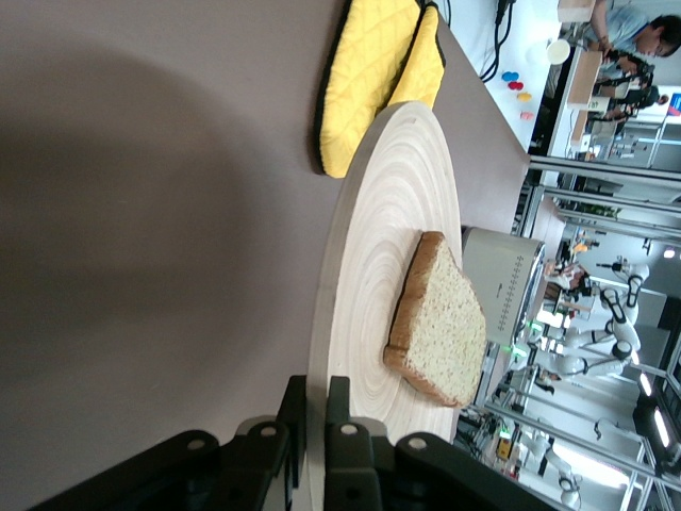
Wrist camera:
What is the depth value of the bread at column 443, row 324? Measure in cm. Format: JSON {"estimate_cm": 30}
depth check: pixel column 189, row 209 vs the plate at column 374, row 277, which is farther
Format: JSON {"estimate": "pixel column 189, row 209"}
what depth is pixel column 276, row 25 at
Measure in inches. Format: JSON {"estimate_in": 13}
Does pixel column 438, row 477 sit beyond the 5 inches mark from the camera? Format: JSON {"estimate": false}
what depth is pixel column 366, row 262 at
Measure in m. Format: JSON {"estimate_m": 0.23}
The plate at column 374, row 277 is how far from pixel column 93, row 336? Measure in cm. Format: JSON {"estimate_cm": 19}
